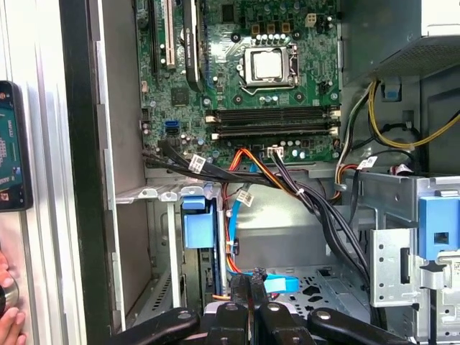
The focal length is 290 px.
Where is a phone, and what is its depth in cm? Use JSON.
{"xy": [15, 169], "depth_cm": 36.2}
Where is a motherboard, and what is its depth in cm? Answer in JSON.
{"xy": [238, 73], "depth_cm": 34.8}
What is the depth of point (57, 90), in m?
0.367
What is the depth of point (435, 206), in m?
0.203
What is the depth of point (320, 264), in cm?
38.2
